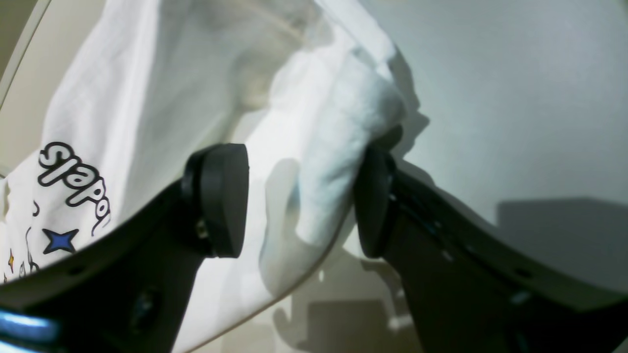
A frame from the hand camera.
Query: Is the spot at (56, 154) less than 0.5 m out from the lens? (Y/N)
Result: Y
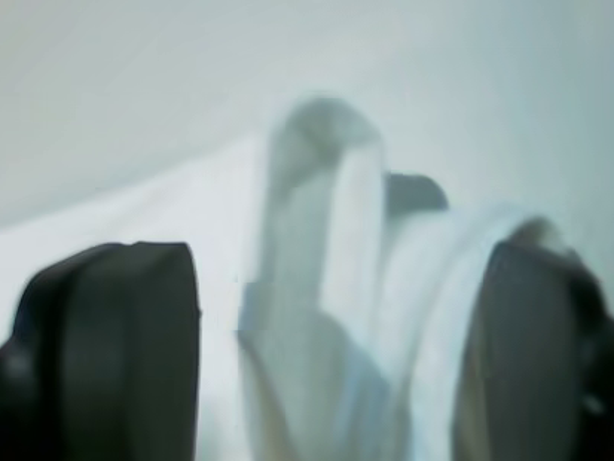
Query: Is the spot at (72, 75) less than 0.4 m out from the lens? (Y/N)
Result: Y
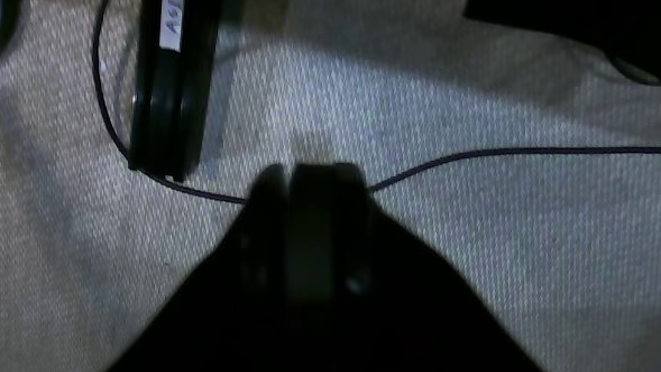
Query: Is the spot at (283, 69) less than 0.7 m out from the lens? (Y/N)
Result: Y
